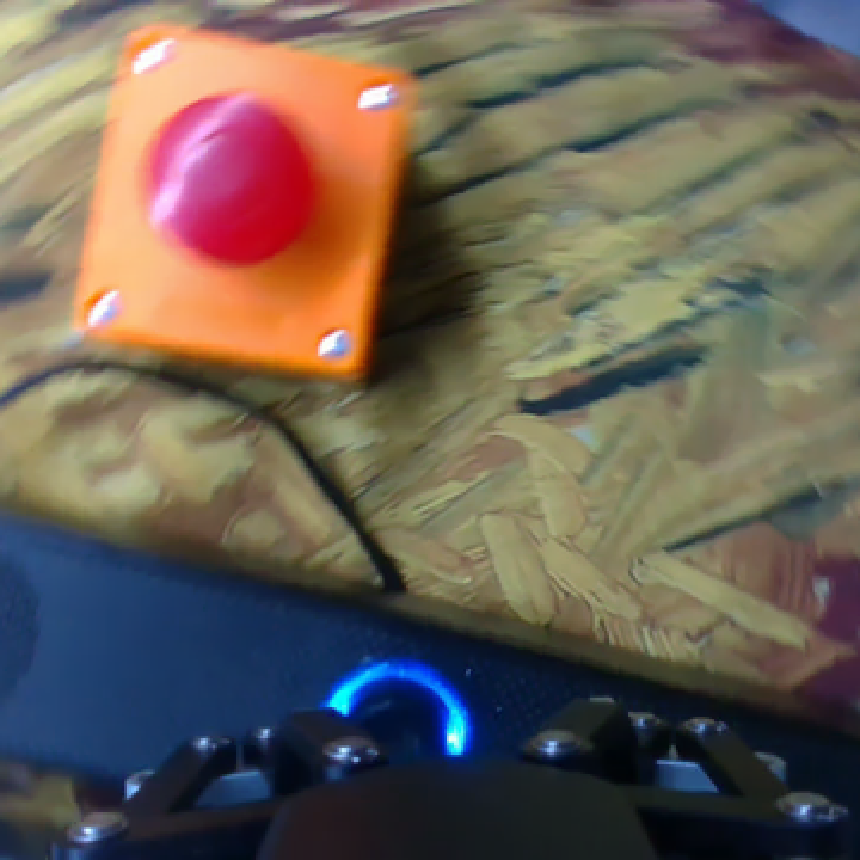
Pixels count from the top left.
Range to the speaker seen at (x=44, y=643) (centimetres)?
Its depth is about 27.7cm.
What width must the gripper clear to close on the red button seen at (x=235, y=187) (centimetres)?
It's about 3.8cm across.
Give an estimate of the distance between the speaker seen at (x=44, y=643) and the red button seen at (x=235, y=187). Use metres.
It's about 0.127m.
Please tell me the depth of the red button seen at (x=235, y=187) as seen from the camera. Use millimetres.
That's 250mm.
